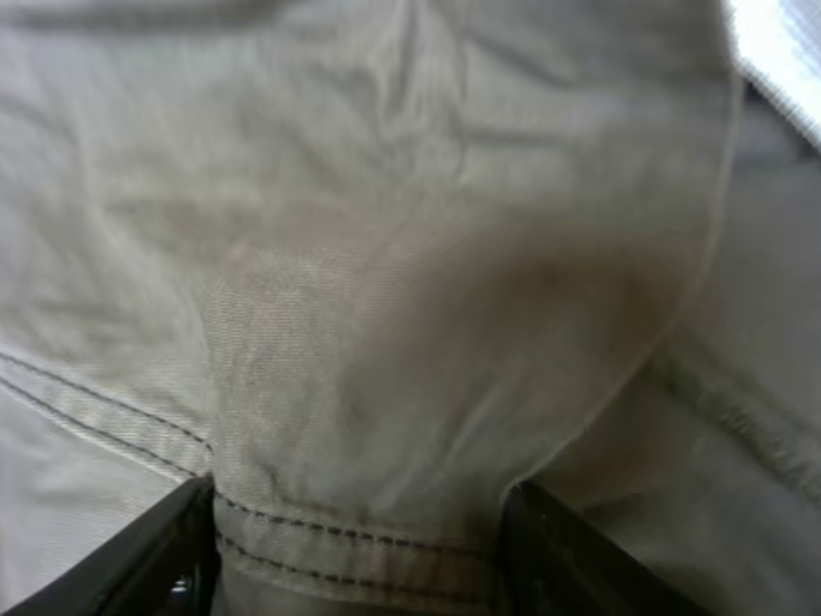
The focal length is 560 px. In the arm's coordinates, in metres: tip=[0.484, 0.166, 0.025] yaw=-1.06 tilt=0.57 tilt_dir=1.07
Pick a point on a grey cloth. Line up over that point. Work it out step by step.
Grey cloth: pixel (283, 245)
Where the gripper would land: (358, 509)
Error right in the picture ≈ -0.018 m
Error up in the picture ≈ 0.047 m
Picture right, in the arm's axes = (cos(yaw), sin(yaw)) = (cos(-1.06), sin(-1.06)) = (0.489, -0.872)
Picture up, in the arm's axes = (-sin(yaw), cos(yaw)) = (0.872, 0.489)
Move = error right × picture right + error up × picture up = -0.018 × (0.489, -0.872) + 0.047 × (0.872, 0.489) = (0.032, 0.039) m
Goal = tip + move = (0.484, 0.166) + (0.032, 0.039) = (0.516, 0.205) m
Length of the move = √(0.032² + 0.039²) = 0.050 m
Lined up to begin with (within 0.02 m)? 0.050 ≥ 0.02, so no
